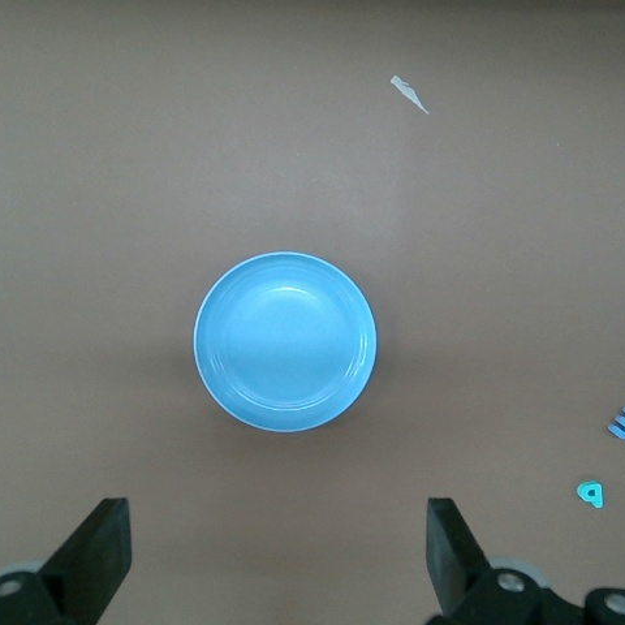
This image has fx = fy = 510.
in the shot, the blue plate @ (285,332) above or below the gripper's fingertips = above
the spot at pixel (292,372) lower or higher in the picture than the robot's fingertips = higher
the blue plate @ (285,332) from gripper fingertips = 0.399 m
